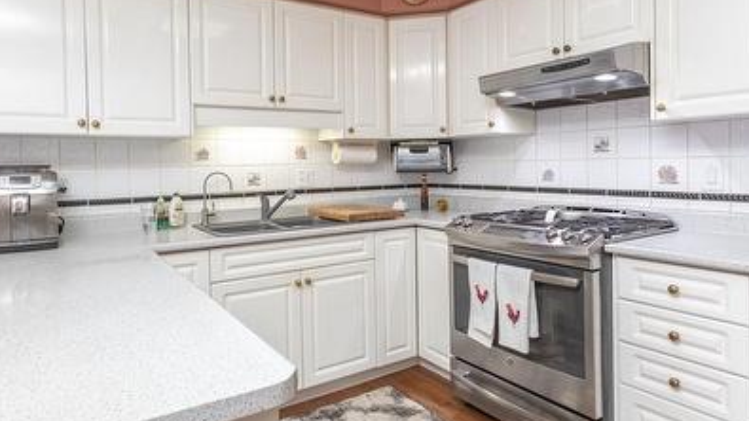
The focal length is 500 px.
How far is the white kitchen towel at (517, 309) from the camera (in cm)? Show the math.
Endpoints: (516, 266), (518, 352)
True size ~ 36.2 cm
Size in pixels = sqrt((518 - 516)**2 + (352 - 266)**2) = 86 px
Depth = focal length * true size / size in pixels = 500 * 36.2 / 86 = 210.5 cm
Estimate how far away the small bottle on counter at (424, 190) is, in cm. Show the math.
Endpoints: (424, 173), (424, 211)
True size ~ 25.6 cm
Size in pixels = 211 - 173 = 38 px
Depth = focal length * true size / size in pixels = 500 * 25.6 / 38 = 336.8 cm
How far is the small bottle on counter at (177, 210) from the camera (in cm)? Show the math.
Endpoints: (175, 194), (177, 227)
True size ~ 17.1 cm
Size in pixels = sqrt((177 - 175)**2 + (227 - 194)**2) = 33 px
Depth = focal length * true size / size in pixels = 500 * 17.1 / 33 = 259.1 cm
